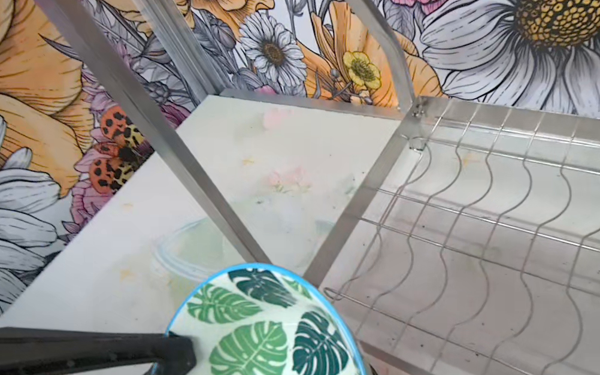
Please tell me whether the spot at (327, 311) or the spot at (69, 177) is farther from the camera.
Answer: The spot at (69, 177).
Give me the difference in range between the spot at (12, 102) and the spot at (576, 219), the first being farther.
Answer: Approx. 31 cm.
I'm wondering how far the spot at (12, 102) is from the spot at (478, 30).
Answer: Approx. 63 cm.
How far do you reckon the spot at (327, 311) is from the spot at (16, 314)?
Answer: Approx. 61 cm.
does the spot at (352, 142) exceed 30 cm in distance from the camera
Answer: Yes.
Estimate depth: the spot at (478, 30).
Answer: Approx. 46 cm.
